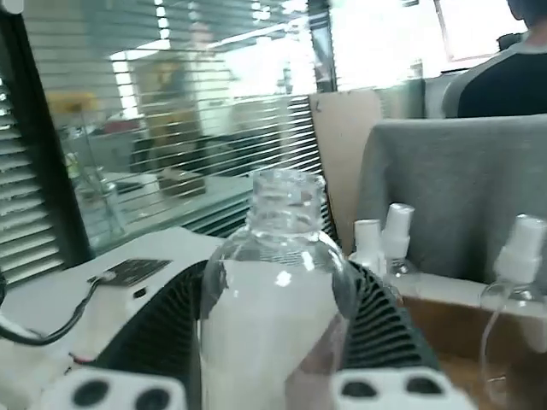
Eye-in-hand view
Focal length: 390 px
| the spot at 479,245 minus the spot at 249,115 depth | -66.7 cm. |
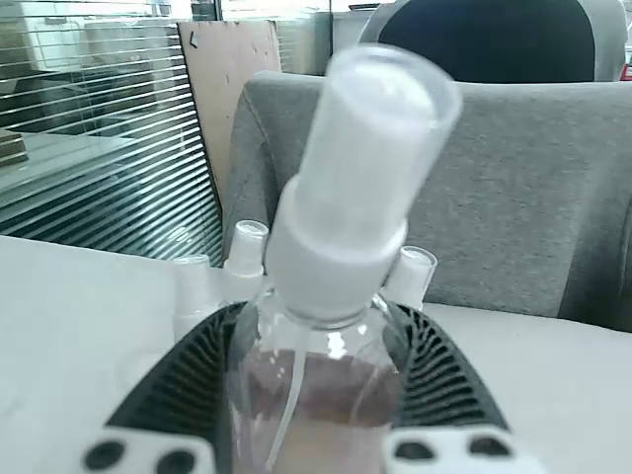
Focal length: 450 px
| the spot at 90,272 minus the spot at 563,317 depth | 10.2 cm. |
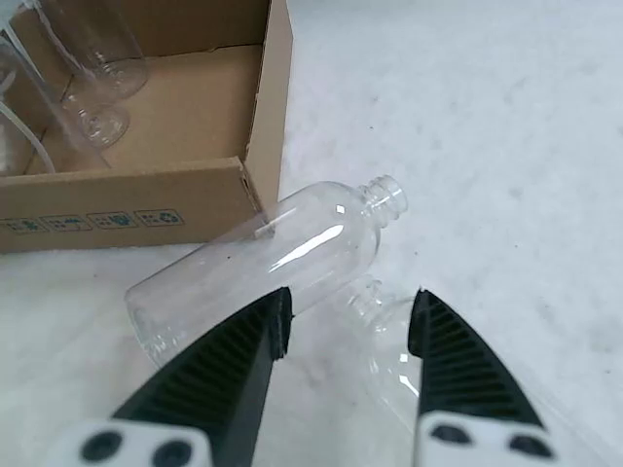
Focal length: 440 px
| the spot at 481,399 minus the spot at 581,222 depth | -10.1 cm. |
